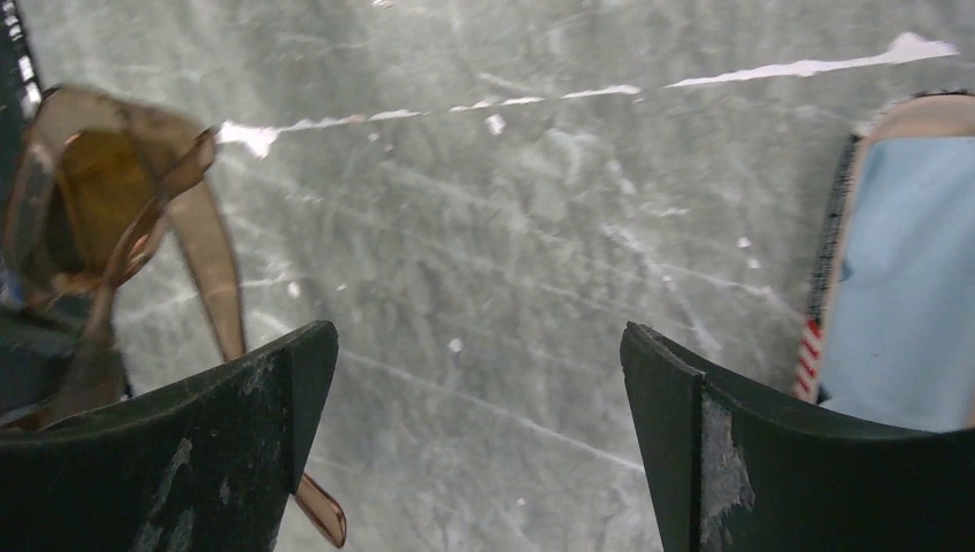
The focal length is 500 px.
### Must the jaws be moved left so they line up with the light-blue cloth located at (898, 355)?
no

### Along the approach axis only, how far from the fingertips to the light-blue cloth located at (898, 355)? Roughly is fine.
2cm

